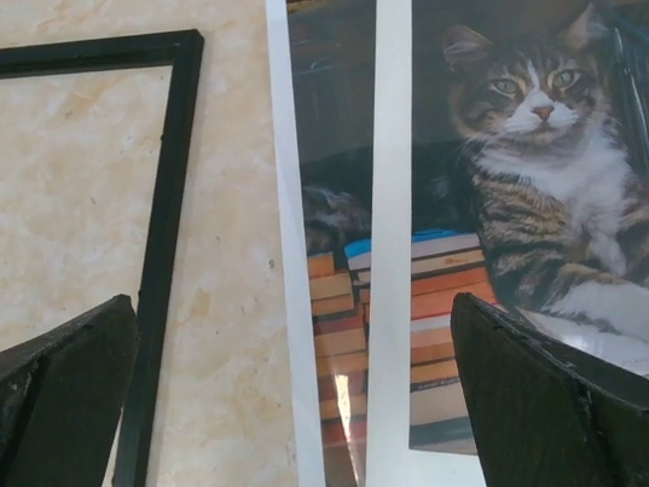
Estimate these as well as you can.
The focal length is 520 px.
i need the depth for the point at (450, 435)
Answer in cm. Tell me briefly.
Approximately 30.6 cm.
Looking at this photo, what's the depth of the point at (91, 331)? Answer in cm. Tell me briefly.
About 11.3 cm.
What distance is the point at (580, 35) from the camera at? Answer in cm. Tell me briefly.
Somewhere near 33.8 cm.
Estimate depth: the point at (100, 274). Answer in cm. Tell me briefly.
Depth: 38.2 cm.
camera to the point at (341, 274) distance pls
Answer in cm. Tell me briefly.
Roughly 34.0 cm from the viewpoint.
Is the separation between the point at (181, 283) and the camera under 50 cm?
yes
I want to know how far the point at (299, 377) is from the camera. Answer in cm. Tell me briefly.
It's roughly 33.2 cm from the lens.
